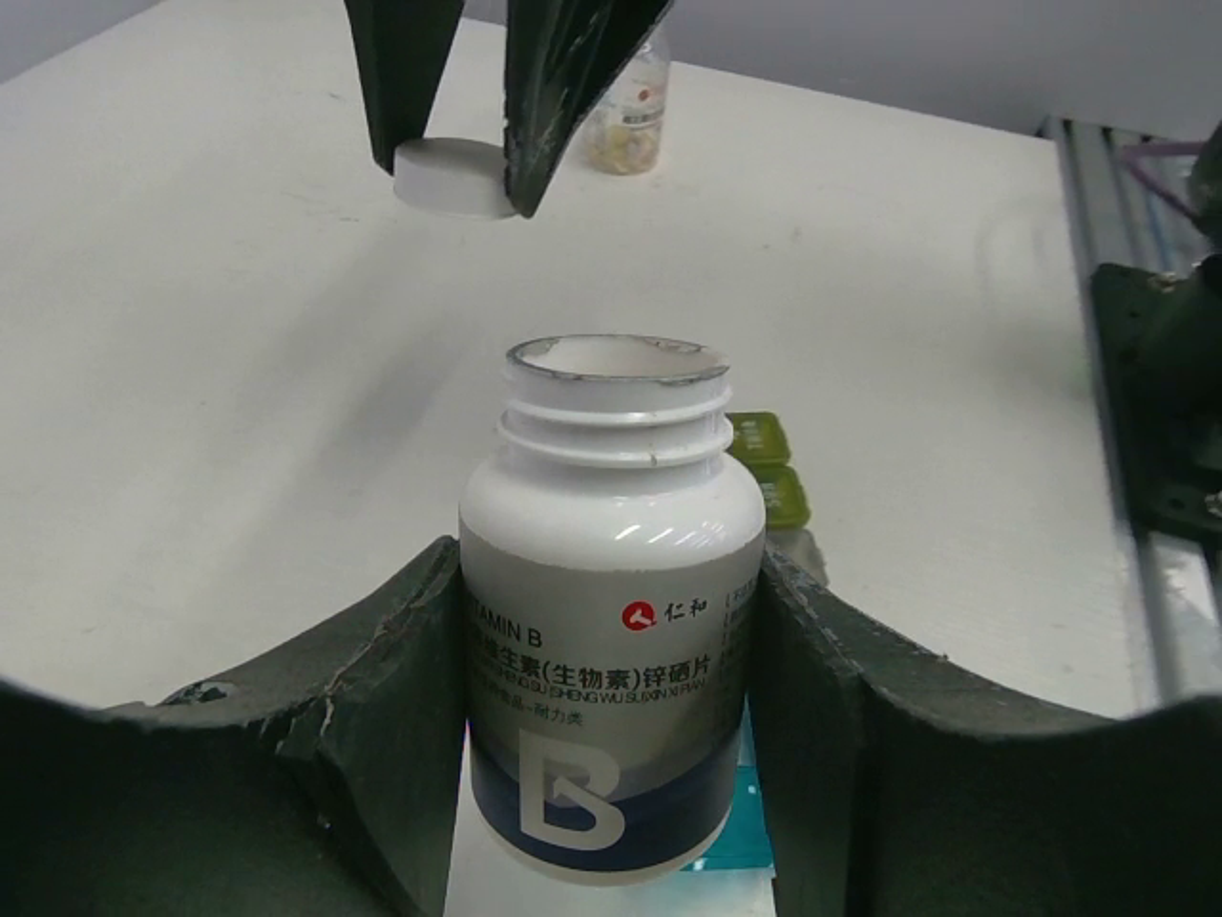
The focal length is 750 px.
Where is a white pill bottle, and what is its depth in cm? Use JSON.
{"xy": [613, 520], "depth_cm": 10.5}
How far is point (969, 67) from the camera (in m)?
0.578
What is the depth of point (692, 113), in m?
0.535
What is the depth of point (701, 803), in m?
0.123
